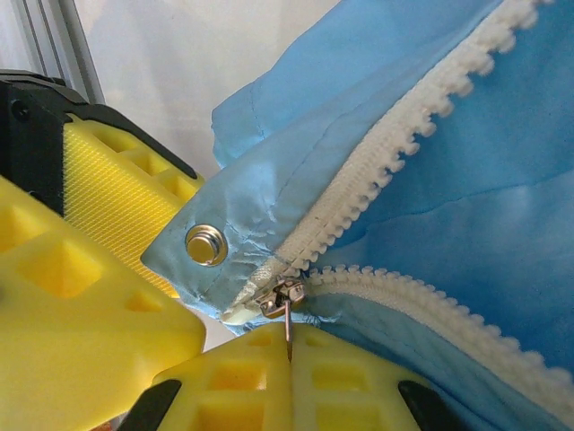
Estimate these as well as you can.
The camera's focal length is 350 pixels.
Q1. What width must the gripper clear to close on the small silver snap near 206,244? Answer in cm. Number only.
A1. 1.1

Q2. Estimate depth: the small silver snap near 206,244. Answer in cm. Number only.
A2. 8.8

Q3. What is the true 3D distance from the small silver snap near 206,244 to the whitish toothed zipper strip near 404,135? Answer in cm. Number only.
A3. 5.3

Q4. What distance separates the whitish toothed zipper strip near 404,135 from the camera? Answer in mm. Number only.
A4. 70

